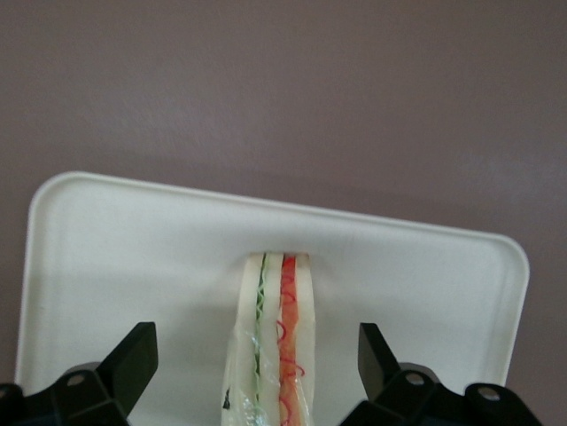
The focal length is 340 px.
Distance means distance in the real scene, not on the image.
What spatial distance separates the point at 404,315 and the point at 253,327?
13.7 cm

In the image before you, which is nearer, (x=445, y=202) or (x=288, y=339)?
(x=288, y=339)

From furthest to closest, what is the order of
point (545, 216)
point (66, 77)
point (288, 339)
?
point (545, 216), point (66, 77), point (288, 339)

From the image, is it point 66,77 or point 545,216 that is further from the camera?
point 545,216

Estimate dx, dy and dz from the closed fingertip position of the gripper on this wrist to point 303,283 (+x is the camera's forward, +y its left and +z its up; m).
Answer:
(0.070, -0.024, 0.008)

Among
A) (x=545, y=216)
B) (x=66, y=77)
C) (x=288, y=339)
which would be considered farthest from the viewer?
(x=545, y=216)

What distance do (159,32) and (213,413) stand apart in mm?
292

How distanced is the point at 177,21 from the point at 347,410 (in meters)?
0.329

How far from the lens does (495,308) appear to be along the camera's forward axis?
0.936ft

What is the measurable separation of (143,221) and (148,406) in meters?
0.146

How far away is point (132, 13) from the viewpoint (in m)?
0.241

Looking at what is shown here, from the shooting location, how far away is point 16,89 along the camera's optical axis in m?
0.240

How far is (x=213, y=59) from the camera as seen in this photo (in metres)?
0.249

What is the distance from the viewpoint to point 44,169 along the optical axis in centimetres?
24.7

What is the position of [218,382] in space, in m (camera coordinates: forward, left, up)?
(0.272, 0.054, -0.131)

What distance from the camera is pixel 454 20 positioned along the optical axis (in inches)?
10.22

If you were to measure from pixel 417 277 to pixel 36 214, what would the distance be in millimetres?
290

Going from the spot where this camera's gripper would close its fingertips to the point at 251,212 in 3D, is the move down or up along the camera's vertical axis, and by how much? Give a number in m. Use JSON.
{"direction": "up", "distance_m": 0.056}

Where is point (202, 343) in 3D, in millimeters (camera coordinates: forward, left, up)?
(268, 65, -98)

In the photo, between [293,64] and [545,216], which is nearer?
[293,64]

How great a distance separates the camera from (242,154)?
257 millimetres

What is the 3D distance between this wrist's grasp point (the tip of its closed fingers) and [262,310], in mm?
47

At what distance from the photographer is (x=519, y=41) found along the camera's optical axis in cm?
26.5

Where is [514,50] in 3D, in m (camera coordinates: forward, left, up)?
(0.266, -0.178, 0.130)

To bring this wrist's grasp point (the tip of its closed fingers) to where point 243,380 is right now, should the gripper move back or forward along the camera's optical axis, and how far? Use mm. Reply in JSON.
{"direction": "forward", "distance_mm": 40}

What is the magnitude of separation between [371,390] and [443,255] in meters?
0.183

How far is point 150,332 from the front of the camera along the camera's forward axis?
0.142 meters
